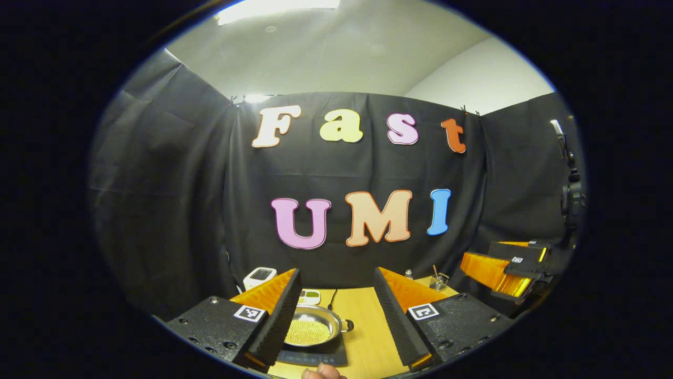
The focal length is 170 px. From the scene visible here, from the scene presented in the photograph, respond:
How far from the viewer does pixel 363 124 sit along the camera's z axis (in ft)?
2.690

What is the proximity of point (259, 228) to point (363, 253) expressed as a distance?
55.5 centimetres

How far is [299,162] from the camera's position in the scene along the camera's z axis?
81.0 cm

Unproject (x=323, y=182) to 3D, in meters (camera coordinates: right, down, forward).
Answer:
(-0.068, -0.054, 0.801)

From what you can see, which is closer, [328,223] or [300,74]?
[328,223]

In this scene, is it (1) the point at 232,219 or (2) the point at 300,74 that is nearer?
(1) the point at 232,219

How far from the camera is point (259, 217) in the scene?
80.0 centimetres

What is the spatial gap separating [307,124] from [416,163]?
0.626 meters

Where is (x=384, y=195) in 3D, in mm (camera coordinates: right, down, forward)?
(230, 15, 802)

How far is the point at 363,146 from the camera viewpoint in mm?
811

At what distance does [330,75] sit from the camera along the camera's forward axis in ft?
4.050

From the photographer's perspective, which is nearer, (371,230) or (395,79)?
(371,230)

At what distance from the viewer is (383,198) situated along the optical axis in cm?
80.2

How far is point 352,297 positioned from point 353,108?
115.1 cm

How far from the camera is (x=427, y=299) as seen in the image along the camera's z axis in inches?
2.86

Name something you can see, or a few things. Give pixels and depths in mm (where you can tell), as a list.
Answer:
- divided dish (310, 297): 688 mm
- worktop (363, 326)
- pot (311, 330)
- glass (439, 280)
- induction cooktop (315, 357)
- white toaster (260, 276): 659 mm

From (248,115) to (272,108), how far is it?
0.546 feet

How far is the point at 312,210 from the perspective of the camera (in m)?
0.792
